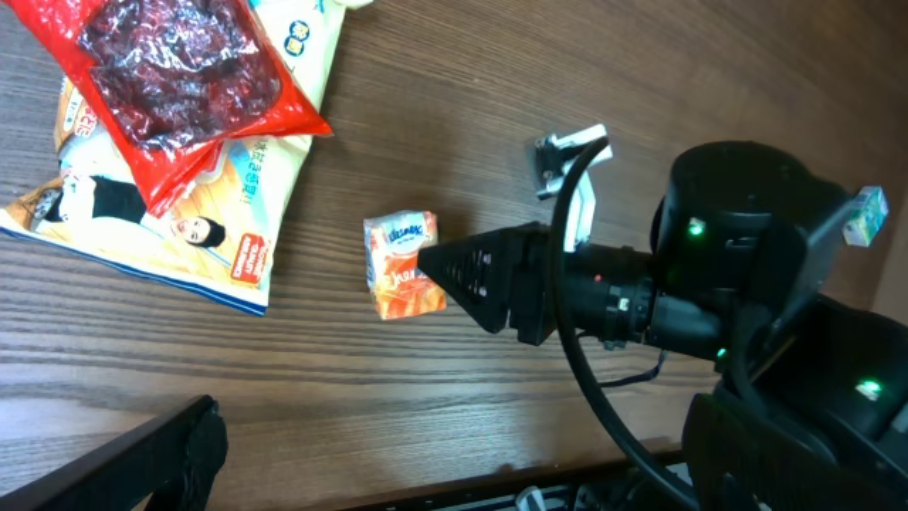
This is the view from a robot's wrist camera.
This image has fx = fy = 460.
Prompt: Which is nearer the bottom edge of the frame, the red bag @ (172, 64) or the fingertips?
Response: the fingertips

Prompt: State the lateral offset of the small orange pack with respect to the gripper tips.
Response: 32 mm to the left

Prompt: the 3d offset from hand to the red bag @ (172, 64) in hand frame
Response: 136 mm to the left; 59 mm up; 169 mm forward

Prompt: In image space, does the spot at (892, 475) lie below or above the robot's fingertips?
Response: below

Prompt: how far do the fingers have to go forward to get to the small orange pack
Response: 218 mm

